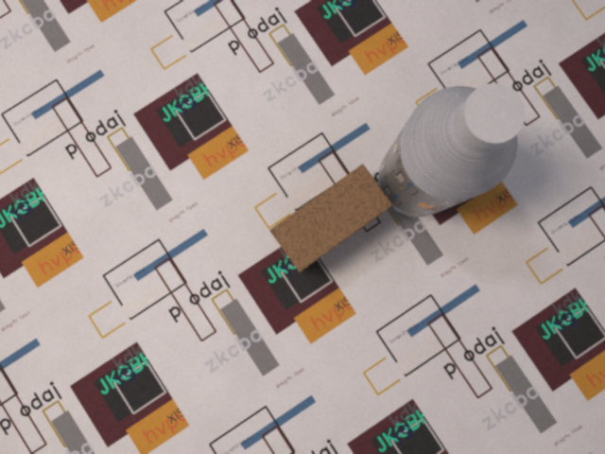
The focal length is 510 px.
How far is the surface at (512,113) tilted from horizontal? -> approx. 0 deg
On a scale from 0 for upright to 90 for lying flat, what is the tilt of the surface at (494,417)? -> approx. 90 deg
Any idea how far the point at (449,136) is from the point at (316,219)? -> approx. 13 centimetres
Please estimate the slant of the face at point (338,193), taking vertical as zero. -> approx. 90 deg
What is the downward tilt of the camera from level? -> approx. 86 deg
